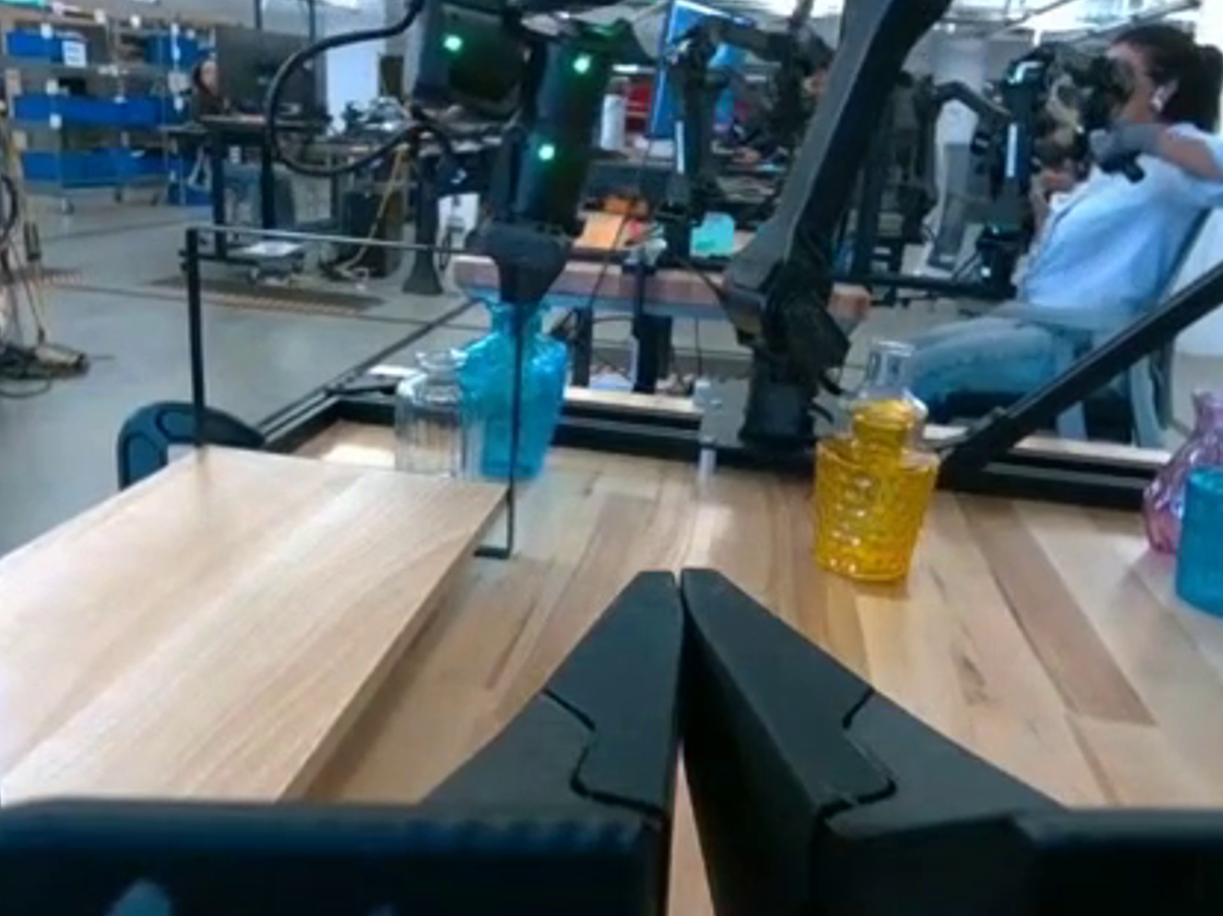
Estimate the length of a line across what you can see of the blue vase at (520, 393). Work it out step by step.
Real size: about 7.2 cm
Edge pixels: (464, 393), (564, 393)
Size in pixels = 564 - 464 = 100 px
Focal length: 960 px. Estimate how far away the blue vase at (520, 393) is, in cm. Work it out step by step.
Distance from the camera = focal length * real size / size in pixels = 960 * 7.2 / 100 = 69.1 cm
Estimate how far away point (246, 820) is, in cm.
3.4
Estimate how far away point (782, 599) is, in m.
0.55
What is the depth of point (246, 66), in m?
4.59
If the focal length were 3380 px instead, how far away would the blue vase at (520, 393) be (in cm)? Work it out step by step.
Distance from the camera = focal length * real size / size in pixels = 3380 * 7.2 / 100 = 243.4 cm
